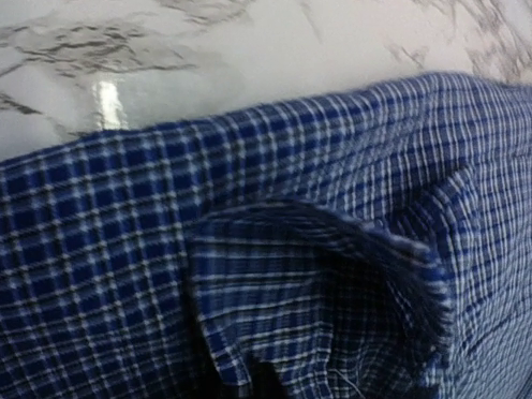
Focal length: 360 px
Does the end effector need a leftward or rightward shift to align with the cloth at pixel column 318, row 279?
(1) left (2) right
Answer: (2)
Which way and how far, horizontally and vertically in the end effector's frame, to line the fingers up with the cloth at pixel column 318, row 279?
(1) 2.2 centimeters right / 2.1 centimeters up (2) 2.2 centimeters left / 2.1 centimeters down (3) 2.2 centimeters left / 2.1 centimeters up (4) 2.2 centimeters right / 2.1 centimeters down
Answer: (1)
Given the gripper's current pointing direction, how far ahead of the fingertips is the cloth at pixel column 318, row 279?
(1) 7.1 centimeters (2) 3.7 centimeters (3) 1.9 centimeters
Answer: (3)
